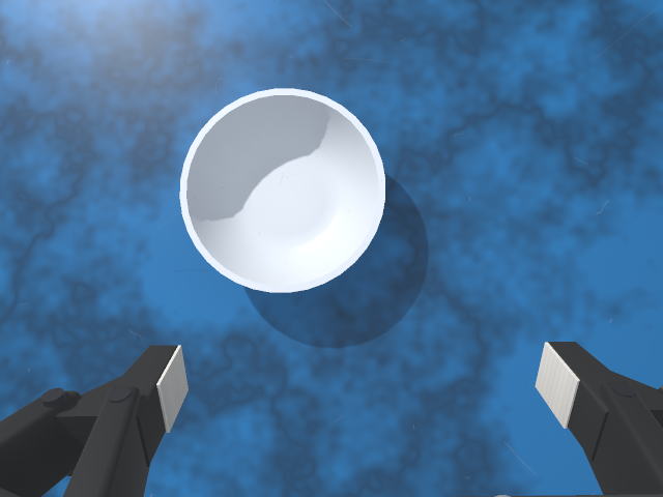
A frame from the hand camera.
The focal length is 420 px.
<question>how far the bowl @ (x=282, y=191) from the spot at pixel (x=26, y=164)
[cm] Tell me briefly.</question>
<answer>Around 13.4 cm, point to point.</answer>
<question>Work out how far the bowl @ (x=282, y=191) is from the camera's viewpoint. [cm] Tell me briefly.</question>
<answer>Roughly 20.2 cm.</answer>
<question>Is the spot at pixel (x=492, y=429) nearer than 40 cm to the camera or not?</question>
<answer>Yes</answer>
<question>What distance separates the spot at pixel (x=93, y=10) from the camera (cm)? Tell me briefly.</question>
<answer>Approximately 21.8 cm.</answer>
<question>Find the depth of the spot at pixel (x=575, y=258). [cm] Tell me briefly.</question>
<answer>Around 19.7 cm.</answer>
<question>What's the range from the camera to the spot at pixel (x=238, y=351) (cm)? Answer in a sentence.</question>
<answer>The spot at pixel (x=238, y=351) sits about 20.2 cm away.</answer>
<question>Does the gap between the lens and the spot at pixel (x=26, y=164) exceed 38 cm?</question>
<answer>No</answer>
